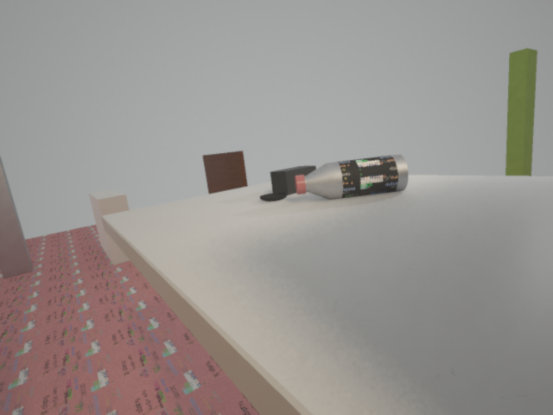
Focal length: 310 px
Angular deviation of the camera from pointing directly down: 79°
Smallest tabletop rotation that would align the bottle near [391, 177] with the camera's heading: 90°
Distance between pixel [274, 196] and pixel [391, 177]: 8 inches
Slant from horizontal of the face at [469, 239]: 0°
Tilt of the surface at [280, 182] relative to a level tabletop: 90°
